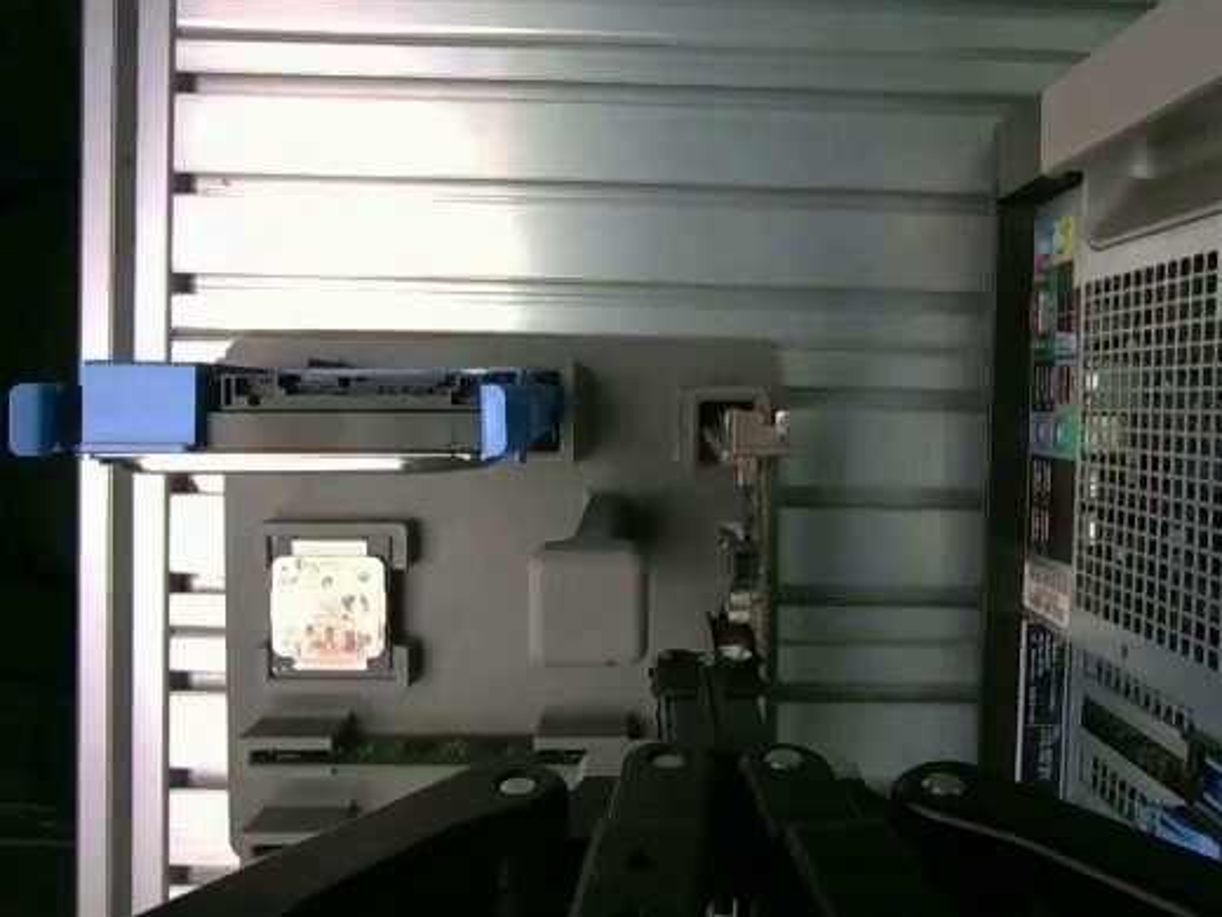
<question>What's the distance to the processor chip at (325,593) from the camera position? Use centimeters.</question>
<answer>The processor chip at (325,593) appears at a camera distance of 35.0 cm.</answer>
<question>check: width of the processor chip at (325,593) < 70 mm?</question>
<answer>Yes.</answer>
